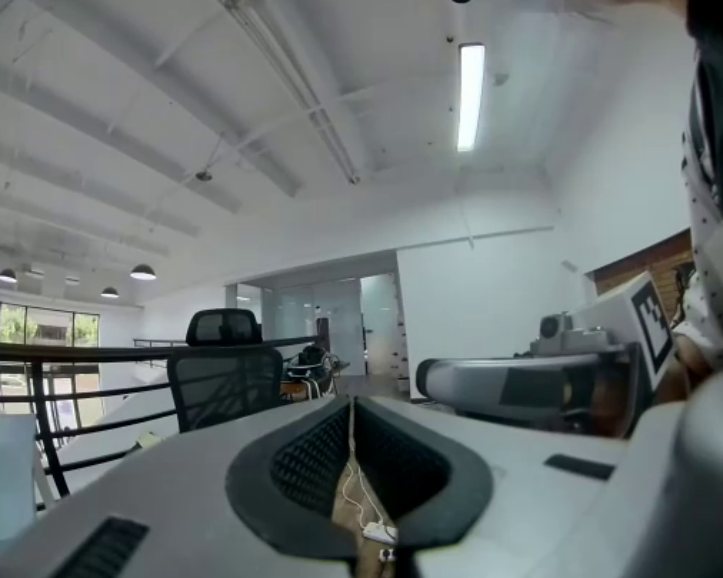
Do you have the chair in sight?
Yes
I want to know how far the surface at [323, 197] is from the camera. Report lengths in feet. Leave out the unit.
11.0
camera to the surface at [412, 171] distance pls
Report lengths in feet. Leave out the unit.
9.8
